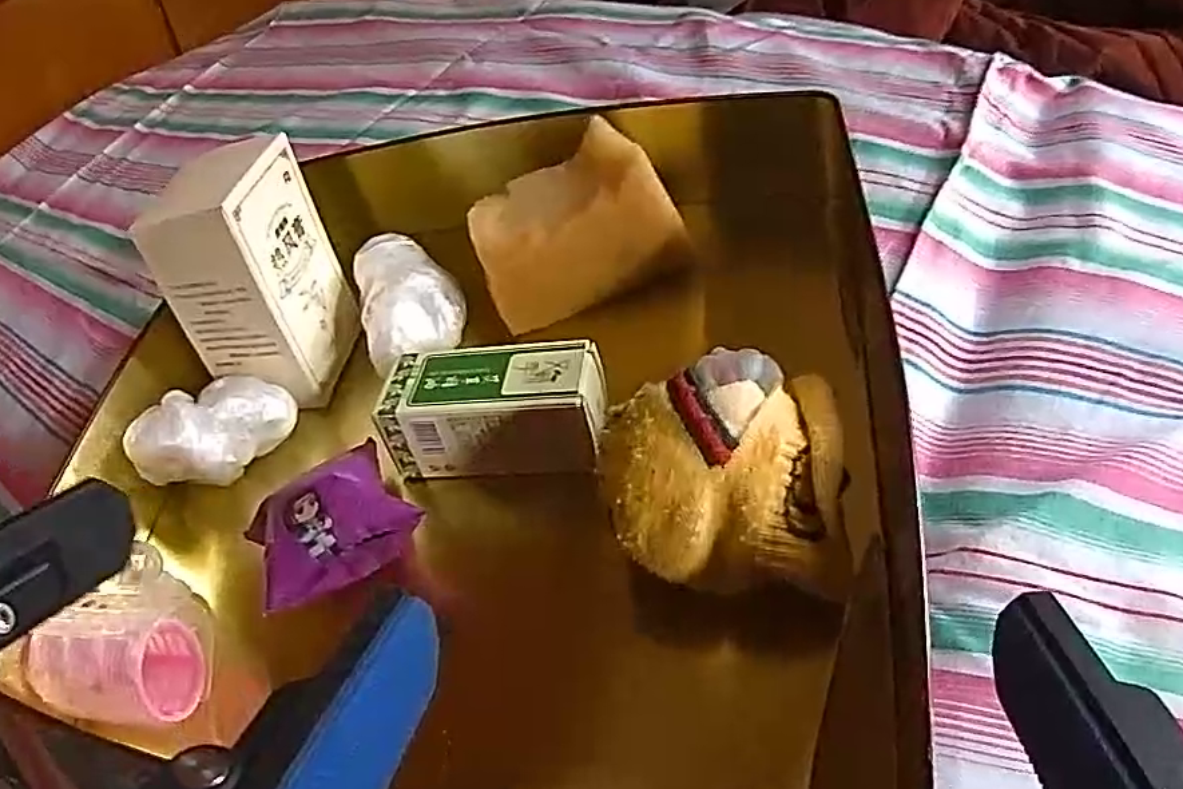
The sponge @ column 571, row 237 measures 7.2 centimeters across.
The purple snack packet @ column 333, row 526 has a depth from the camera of 21.6 centimeters.
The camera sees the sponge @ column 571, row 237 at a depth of 29.3 centimeters.
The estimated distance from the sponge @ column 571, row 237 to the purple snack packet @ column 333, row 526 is 13.4 centimeters.
